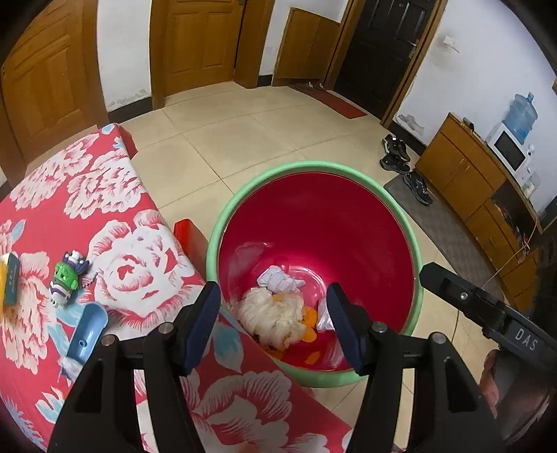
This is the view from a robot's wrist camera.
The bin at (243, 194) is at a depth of 23.1cm.
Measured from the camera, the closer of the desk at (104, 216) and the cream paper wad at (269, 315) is the desk.
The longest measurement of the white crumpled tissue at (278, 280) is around 7.1cm.
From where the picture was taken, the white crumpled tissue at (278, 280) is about 40.2cm away.
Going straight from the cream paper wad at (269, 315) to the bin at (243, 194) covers 22.3cm.
